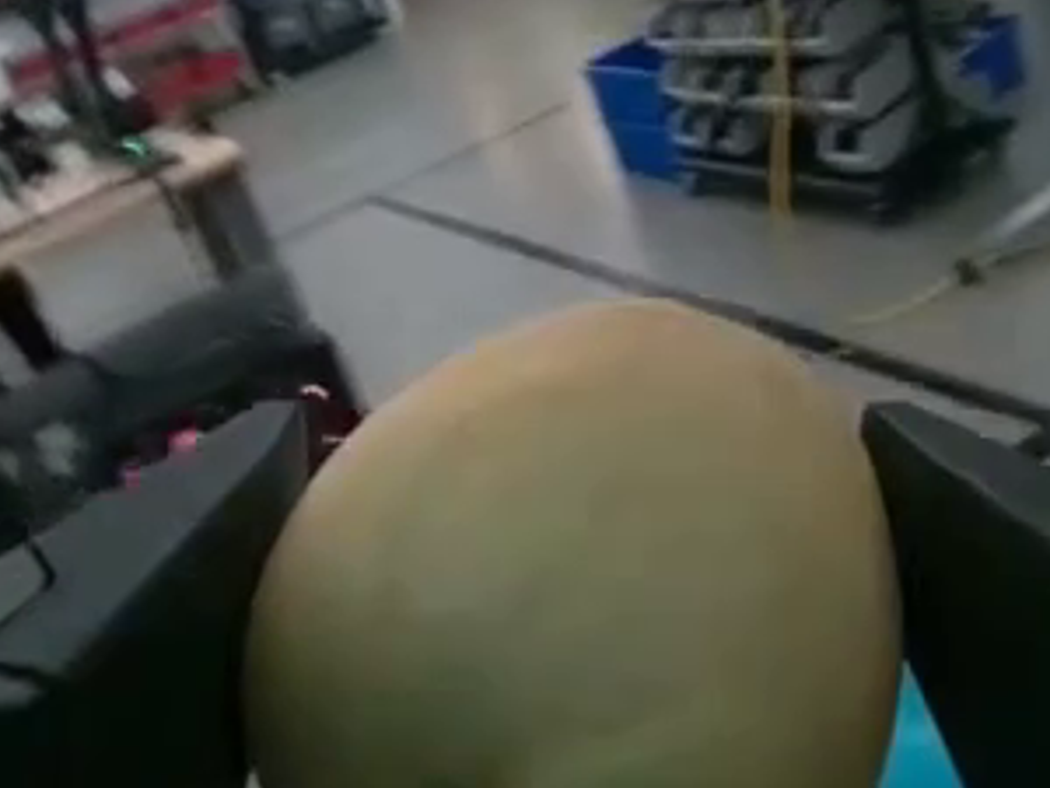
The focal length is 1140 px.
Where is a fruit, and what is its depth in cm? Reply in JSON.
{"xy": [572, 677], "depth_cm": 7.3}
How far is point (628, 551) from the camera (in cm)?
7.5
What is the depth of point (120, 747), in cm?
6.7
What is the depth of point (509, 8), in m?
5.495
